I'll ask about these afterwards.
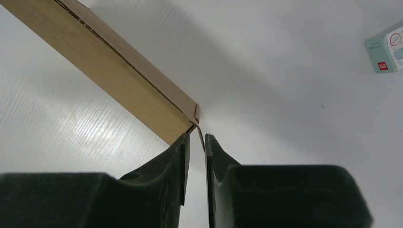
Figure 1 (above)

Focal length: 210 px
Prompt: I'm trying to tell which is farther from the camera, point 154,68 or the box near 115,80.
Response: That's point 154,68.

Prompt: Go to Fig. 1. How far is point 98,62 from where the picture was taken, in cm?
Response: About 16 cm from the camera.

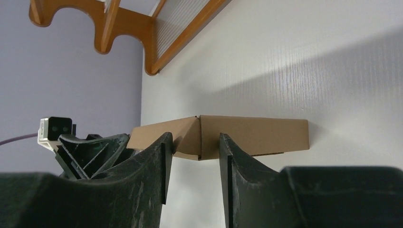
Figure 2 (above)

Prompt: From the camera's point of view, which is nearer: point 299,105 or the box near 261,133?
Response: Closer: the box near 261,133

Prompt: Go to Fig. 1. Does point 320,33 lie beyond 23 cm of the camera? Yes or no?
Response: yes

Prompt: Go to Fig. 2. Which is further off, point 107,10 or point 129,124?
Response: The more distant is point 129,124.

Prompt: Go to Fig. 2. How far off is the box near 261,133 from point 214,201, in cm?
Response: That's roughly 22 cm.

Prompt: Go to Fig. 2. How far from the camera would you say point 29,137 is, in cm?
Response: Looks like 62 cm.

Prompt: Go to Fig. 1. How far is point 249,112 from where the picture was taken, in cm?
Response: It's about 30 cm away.

